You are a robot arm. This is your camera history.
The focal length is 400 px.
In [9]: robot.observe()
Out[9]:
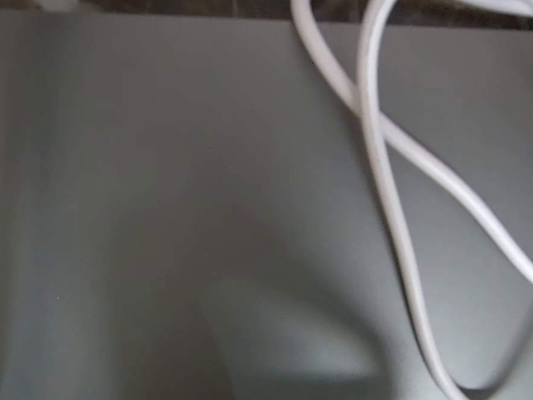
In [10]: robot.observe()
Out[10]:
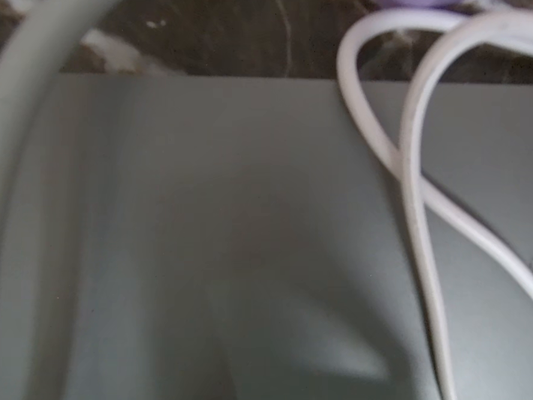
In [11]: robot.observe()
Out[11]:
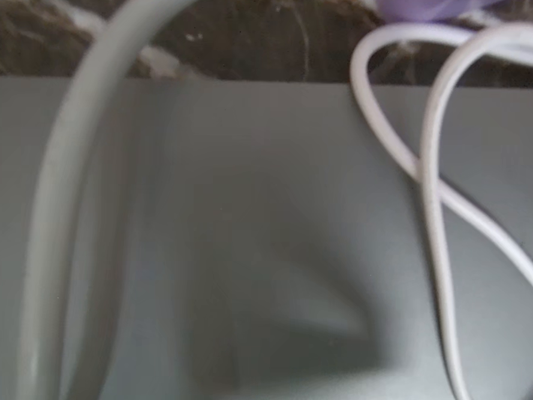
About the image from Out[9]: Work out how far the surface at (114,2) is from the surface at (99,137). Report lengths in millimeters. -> 32 millimeters
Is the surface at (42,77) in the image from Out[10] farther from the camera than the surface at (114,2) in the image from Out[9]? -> No
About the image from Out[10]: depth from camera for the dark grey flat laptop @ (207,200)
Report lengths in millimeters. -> 91 millimeters
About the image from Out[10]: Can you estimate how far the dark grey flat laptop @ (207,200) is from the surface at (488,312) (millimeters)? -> 75 millimeters
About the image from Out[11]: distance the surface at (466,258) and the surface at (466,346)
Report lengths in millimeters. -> 25 millimeters
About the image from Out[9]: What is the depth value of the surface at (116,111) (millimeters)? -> 91 millimeters
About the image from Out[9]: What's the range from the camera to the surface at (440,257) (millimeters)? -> 100 millimeters
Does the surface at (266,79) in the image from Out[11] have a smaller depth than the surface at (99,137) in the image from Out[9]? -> No
